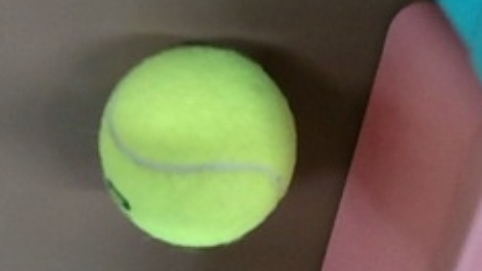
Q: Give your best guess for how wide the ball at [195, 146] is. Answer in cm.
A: About 6.5 centimeters, judging by the image.
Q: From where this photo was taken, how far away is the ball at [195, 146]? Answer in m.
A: Roughly 0.246 meters from the viewpoint.
